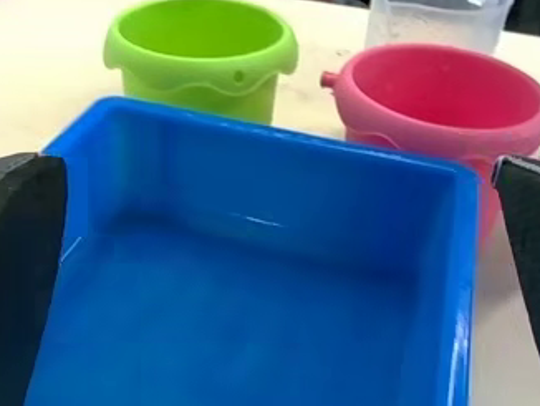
[request] For this image, is the camera closer to the spot at pixel (x=207, y=347) or not, when compared with the spot at pixel (x=28, y=217)?
[reply] No
[request] Say whether the spot at pixel (x=522, y=214) sits closer to the lens than the spot at pixel (x=149, y=189) does.
[reply] Yes
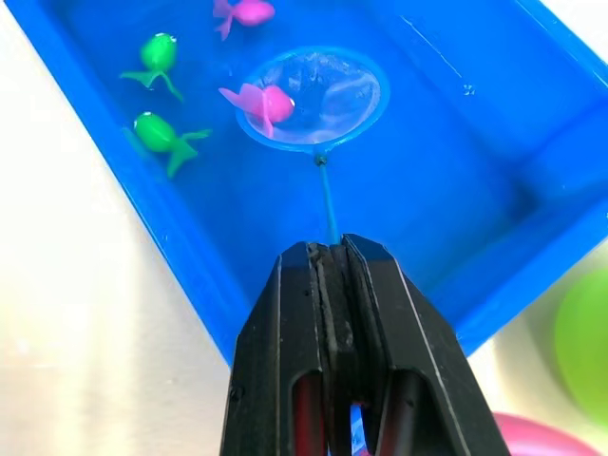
[request] Say whether the spot at pixel (x=278, y=78) sits closer to the lens than the spot at pixel (x=343, y=254) does.
[reply] No
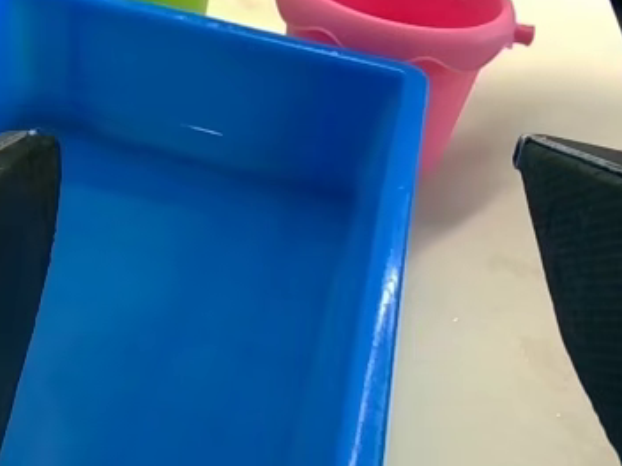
[request] Say whether the spot at pixel (x=2, y=0) sits closer to the lens than the spot at pixel (x=366, y=292) does.
[reply] No
